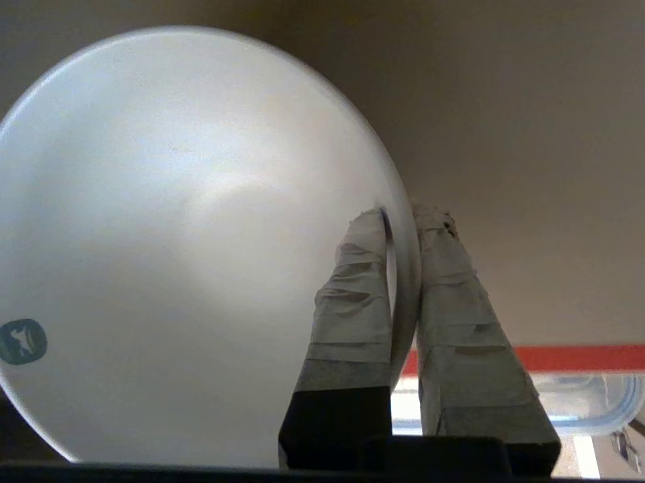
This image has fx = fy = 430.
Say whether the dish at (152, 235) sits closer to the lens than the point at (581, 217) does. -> no
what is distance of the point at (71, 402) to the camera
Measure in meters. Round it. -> 0.14 meters
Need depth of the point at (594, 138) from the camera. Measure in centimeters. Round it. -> 15 centimeters
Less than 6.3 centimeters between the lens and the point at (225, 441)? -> no
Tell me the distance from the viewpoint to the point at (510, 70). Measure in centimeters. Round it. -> 16 centimeters
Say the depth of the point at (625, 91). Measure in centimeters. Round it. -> 15 centimeters
